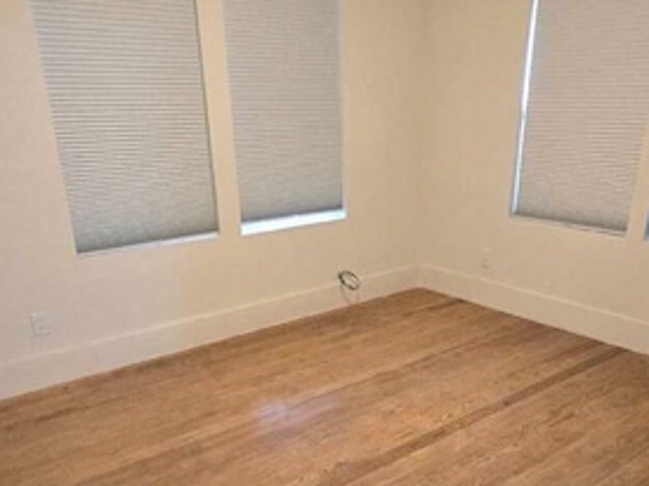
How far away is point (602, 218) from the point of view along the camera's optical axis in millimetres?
3674

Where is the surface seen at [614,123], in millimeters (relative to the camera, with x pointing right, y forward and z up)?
(1657, 3576, 629)

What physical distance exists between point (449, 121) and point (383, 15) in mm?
812

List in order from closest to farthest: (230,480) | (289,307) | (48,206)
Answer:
(230,480)
(48,206)
(289,307)

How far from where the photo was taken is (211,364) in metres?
3.51

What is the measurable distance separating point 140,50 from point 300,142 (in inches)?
43.4

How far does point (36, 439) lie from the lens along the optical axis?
8.88ft

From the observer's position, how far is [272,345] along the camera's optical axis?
3763 millimetres

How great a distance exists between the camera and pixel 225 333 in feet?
12.7

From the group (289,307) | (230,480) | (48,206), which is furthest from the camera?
(289,307)

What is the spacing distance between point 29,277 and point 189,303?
2.95 feet

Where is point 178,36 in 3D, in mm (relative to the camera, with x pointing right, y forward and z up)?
(-762, 3530, 1025)

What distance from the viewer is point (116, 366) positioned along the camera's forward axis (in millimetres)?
3462

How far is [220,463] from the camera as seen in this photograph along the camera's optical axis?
8.10 feet

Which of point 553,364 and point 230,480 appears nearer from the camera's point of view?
point 230,480

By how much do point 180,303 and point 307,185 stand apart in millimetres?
1167

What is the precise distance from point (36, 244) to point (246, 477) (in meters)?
1.68

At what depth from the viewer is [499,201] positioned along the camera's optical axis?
4.23m

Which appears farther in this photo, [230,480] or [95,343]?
[95,343]

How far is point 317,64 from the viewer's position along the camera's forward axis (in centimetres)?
410

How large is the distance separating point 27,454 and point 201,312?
1.40 meters

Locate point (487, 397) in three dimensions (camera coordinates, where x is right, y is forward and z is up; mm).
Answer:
(847, 2984, -815)

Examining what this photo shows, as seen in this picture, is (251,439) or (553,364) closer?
(251,439)
